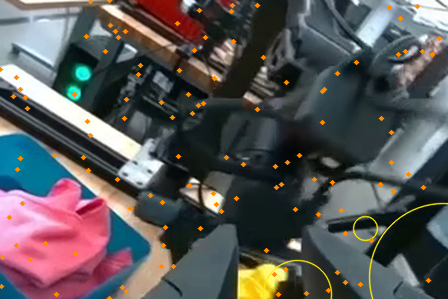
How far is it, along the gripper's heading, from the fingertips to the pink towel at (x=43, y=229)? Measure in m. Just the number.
0.325
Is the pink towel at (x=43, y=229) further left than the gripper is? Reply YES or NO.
YES
